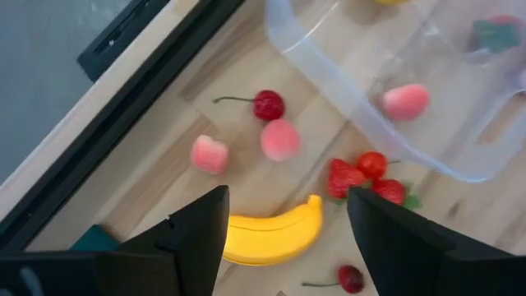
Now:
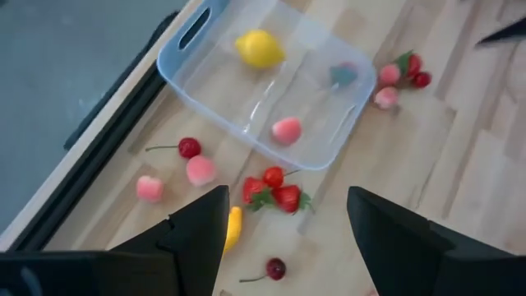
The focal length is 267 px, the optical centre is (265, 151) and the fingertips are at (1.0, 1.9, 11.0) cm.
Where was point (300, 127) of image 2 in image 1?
[427, 101]
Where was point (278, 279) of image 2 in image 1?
[353, 291]
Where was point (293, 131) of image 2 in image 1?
[420, 108]
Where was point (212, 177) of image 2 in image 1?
[296, 153]
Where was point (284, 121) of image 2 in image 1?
[407, 89]
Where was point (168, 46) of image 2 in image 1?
out of view
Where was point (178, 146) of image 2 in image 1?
[254, 101]
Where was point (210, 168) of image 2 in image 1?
[295, 140]
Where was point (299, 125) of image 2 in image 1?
[426, 98]
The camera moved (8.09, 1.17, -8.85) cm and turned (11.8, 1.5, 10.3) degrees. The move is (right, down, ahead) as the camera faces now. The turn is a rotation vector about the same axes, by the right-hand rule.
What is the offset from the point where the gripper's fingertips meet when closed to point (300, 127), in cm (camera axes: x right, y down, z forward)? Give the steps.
Match in image 1: (427, 101)
Lens distortion: small
Without the rotation = (427, 101) rotated by (-11.8, -1.5, -10.3) degrees = (407, 130)
Shift in x = 407 − 300 = 107 px
Pixels from centre = 407 − 265 = 142 px
Depth = (focal length × move right − pixels from centre × move ahead) / shift = (267 × 8.09 − 142 × (-8.85)) / 107 = (2160.03 − (-1256.7)) / 107 = 3416.73 / 107 = 31.9 cm
Right of the camera = (x − centre x) × depth / focal length = (300 − 265) × 31.9 / 267 = 4.2 cm
Down from the camera = (y − centre y) × depth / focal length = (127 − 151) × 31.9 / 267 = -2.9 cm
From the fingertips = (right, down, depth) − fingertips = (4.2, -2.9, 31.9) − (1.0, 1.9, 11.0) = (3.2, -4.8, 20.9) cm
If I closed now, would that point be between the fingertips? no
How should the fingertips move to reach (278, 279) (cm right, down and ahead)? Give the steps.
Match in image 1: (353, 291)
Lens distortion: small
Without the rotation = (353, 291) rotated by (-11.8, -1.5, -10.3) degrees = (389, 347)
Shift in x = 389 − 278 = 111 px
Pixels from centre = 389 − 265 = 124 px
Depth = (focal length × move right − pixels from centre × move ahead) / shift = (267 × 8.09 − 124 × (-8.85)) / 111 = (2160.03 − (-1097.4)) / 111 = 3257.43 / 111 = 29.3 cm
Right of the camera = (x − centre x) × depth / focal length = (278 − 265) × 29.3 / 267 = 1.4 cm
Down from the camera = (y − centre y) × depth / focal length = (279 − 151) × 29.3 / 267 = 14.0 cm
From the fingertips = (right, down, depth) − fingertips = (1.4, 14.0, 29.3) − (1.0, 1.9, 11.0) = (0.4, 12.1, 18.3) cm
If I closed now, would that point be between the fingertips? no
